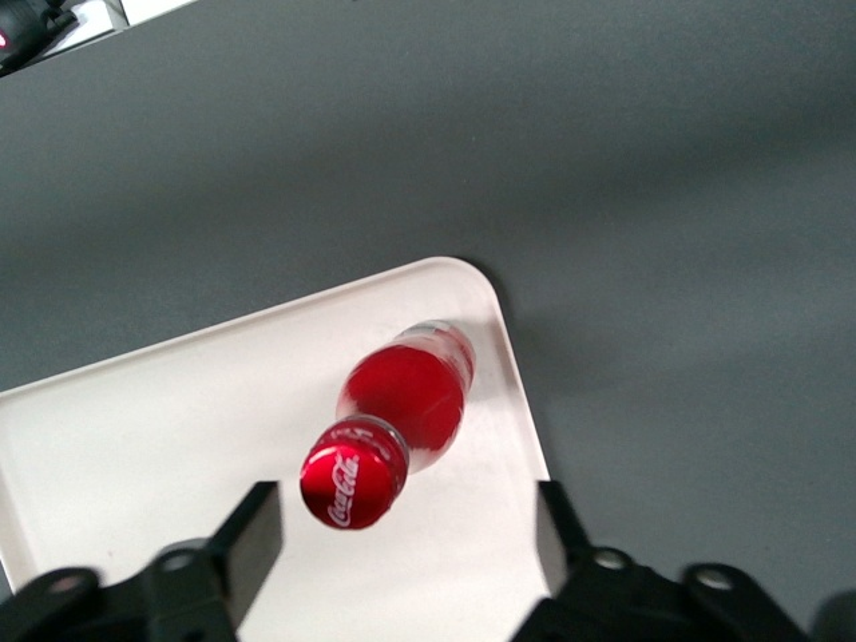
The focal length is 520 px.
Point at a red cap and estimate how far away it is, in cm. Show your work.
Pixel: (355, 467)
Edges: (322, 521), (387, 423)
Span in the image = √((387 − 322)² + (521 − 423)²) = 118 px
Actual span ≈ 3.2 cm
Depth = focal length × actual span ÷ span in the image = 520 × 3.2 ÷ 118 = 14.1 cm
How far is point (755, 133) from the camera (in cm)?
28.4
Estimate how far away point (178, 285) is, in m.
0.32
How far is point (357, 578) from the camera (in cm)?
32.9
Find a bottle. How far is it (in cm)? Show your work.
Pixel: (399, 408)
Edges: (339, 399), (443, 451)
Span in the image = √((443 − 339)² + (451 − 399)²) = 116 px
Actual span ≈ 4.4 cm
Depth = focal length × actual span ÷ span in the image = 520 × 4.4 ÷ 116 = 19.7 cm
